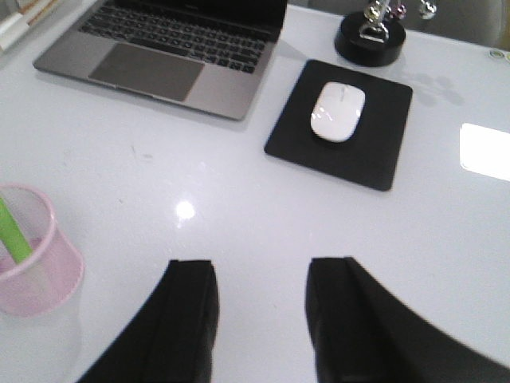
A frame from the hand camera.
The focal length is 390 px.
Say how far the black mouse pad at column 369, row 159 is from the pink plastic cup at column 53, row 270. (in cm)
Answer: 36.9
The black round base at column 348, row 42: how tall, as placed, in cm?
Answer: 3.2
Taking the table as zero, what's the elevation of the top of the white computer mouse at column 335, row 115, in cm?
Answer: 2.6
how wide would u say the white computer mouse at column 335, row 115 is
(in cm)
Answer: 5.9
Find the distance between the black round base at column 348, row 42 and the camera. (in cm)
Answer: 59.6
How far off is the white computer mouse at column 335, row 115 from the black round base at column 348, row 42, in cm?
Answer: 15.7
